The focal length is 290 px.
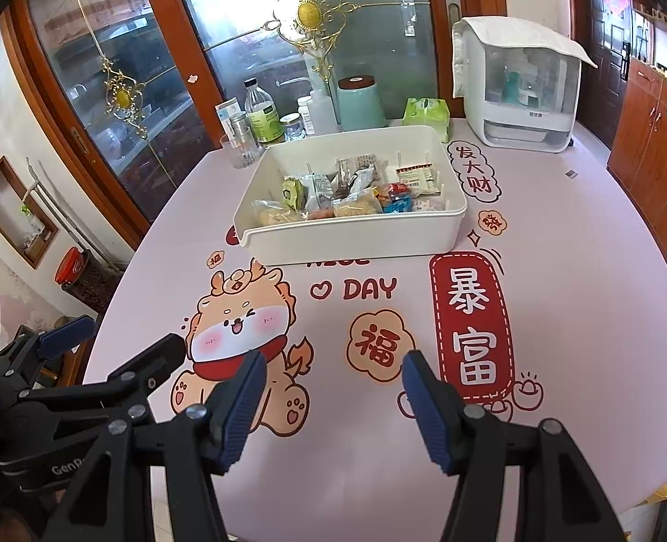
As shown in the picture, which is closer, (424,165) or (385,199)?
(385,199)

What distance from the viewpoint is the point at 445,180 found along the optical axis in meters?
0.40

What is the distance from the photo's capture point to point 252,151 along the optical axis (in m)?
0.67

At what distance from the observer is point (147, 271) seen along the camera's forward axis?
513 millimetres

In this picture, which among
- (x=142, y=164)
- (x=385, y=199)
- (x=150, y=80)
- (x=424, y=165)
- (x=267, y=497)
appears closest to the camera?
(x=267, y=497)

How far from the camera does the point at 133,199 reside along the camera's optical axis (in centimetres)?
107.0

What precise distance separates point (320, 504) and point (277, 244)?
330 mm

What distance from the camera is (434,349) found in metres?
0.31

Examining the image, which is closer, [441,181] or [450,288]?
[450,288]

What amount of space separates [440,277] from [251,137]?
58.5cm

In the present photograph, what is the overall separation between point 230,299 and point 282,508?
0.30m

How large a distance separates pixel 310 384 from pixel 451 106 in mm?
738

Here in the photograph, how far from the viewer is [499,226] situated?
39.2 centimetres

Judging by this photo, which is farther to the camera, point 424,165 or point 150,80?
point 150,80

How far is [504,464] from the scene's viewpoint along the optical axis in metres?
0.05

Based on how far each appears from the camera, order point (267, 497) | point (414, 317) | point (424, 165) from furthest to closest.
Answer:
point (424, 165) → point (414, 317) → point (267, 497)

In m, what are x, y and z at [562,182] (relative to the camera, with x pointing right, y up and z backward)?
(0.471, 0.187, -0.425)

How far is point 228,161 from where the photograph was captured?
2.370 ft

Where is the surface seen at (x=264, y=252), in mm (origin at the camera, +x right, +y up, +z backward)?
(-99, 27, -403)

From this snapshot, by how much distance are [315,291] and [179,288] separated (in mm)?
260

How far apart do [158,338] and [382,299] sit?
36.2cm

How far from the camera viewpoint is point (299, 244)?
382 mm

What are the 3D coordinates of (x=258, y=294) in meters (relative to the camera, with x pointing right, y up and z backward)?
(-0.110, -0.035, -0.409)
